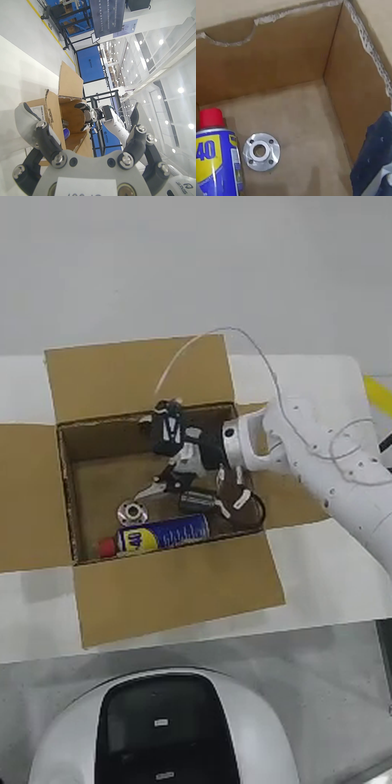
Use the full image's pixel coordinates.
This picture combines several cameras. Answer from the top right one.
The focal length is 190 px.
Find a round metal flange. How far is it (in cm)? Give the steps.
Position in the image: (262, 151)
Opposite edges: (261, 132), (261, 171)
Size in pixels = 171 - 132 = 39 px
Real size: about 5.5 cm
Distance = focal length * real size / size in pixels = 190 * 5.5 / 39 = 26.8 cm
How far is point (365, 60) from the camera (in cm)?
16.1
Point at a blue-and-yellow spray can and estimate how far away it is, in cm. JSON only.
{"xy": [215, 170], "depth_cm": 22.3}
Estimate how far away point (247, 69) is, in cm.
24.8
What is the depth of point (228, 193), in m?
0.217
